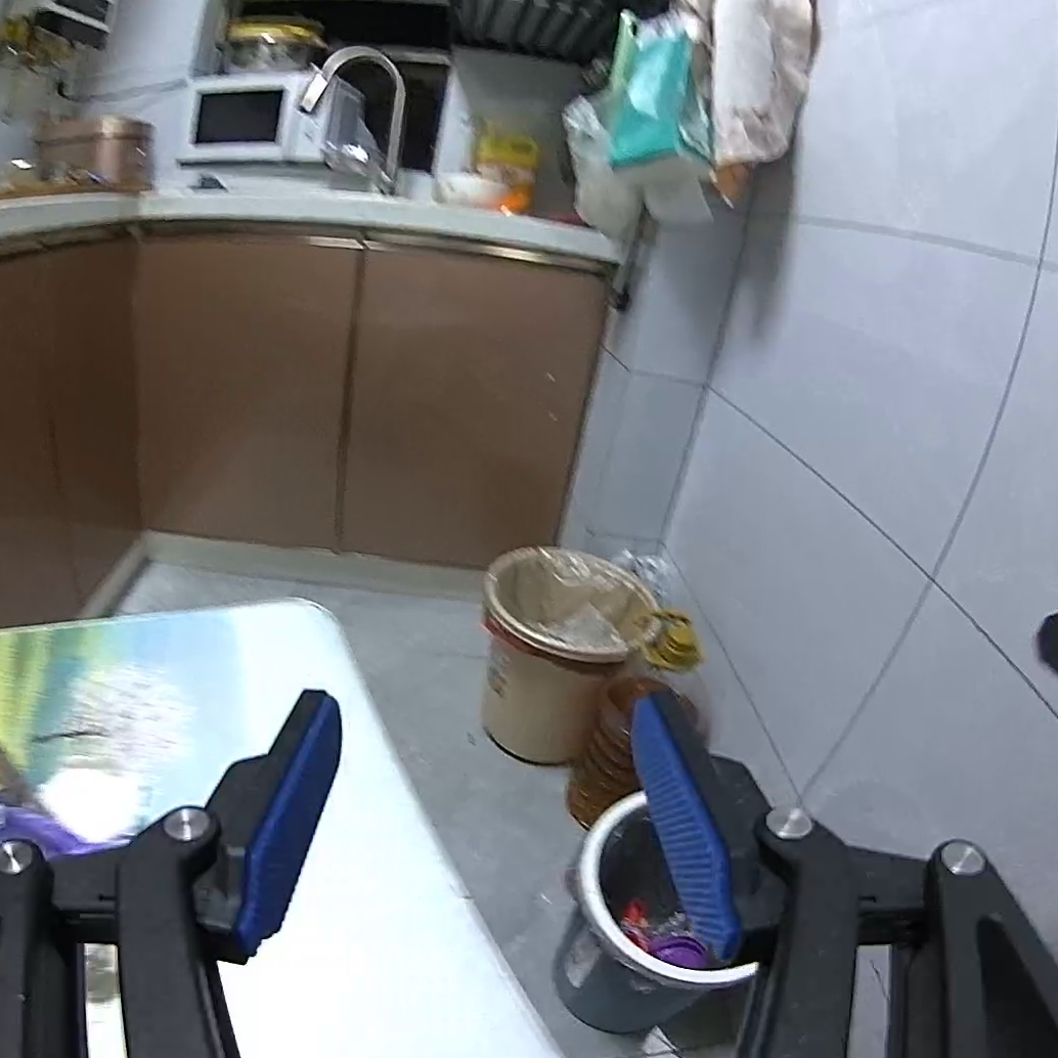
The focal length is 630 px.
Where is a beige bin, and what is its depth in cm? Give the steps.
Position in the image: (568, 615)
Edges: (566, 761), (571, 550)
Size in pixels = √((571 - 566)² + (761 - 550)²) = 211 px
Real size ≈ 35.0 cm
Depth = focal length · real size / size in pixels = 630 · 35.0 / 211 = 104.5 cm
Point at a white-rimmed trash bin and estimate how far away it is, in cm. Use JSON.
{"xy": [619, 989], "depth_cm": 52.2}
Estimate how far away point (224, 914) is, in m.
0.062
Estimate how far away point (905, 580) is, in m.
0.499
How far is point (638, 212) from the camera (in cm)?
86.5
